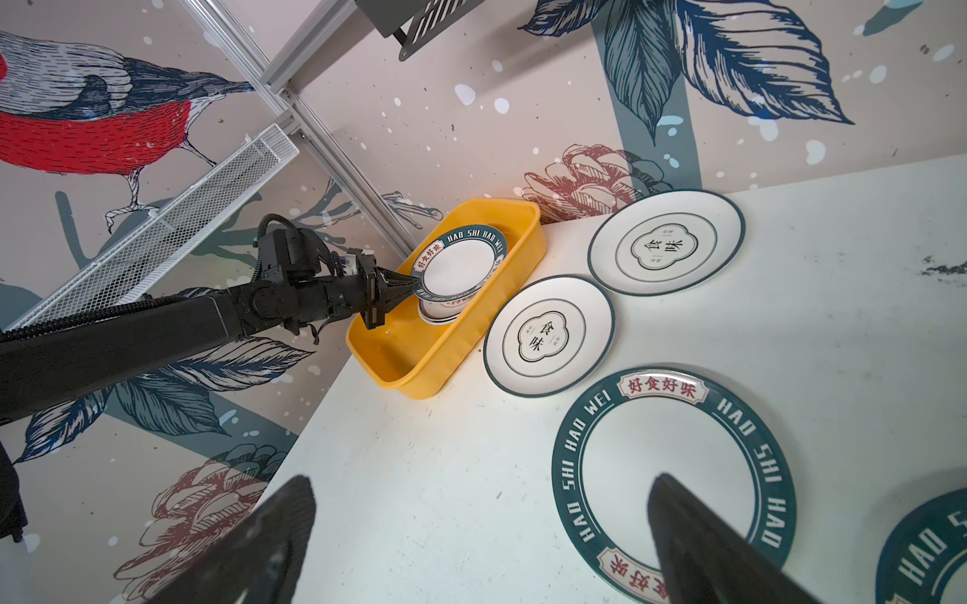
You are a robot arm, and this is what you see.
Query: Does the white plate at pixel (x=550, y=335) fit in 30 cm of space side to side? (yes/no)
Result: yes
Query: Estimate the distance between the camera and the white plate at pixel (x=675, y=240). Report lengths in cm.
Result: 43.8 cm
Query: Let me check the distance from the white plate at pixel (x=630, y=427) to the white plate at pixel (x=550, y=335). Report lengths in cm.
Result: 14.9 cm
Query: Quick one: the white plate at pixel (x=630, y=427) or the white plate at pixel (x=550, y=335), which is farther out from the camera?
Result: the white plate at pixel (x=550, y=335)
